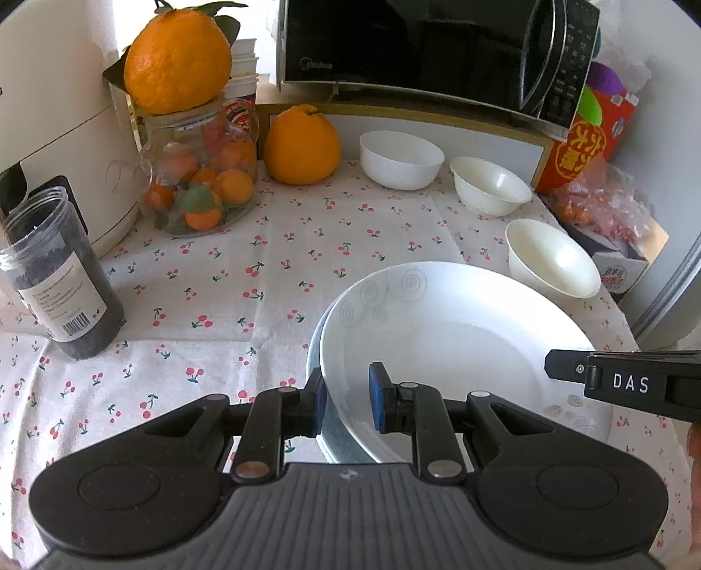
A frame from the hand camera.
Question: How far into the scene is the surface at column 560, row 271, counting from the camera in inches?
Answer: 12.2

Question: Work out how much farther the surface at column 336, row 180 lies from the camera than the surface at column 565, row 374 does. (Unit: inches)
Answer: 9.9

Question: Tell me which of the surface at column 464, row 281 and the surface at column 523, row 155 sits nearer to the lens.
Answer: surface at column 464, row 281

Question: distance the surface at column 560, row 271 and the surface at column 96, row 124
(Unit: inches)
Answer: 19.5

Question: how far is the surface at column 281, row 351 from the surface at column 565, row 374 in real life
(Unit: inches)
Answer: 7.3

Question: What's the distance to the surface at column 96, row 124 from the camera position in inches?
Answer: 7.8

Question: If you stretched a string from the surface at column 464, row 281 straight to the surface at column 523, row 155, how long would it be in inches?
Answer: 16.8

